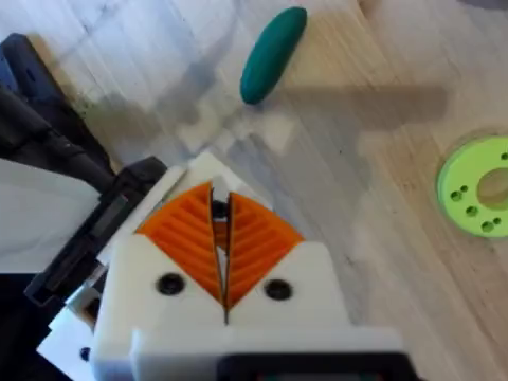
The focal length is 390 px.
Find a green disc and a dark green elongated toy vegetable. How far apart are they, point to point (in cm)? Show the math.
Green disc: at (499, 216), depth ≈ 33.5 cm
Dark green elongated toy vegetable: at (282, 33), depth ≈ 32.6 cm
Gap across the image ≈ 24.5 cm
Depth gap = 33.5 - 32.6 = 0.9 cm
Straight-line distance = sqrt(gap across the image^2 + depth gap^2) = sqrt(24.5^2 + 0.9^2) = 24.5 cm
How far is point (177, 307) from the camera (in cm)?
12.4
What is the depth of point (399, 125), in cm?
35.2
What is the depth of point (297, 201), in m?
0.384
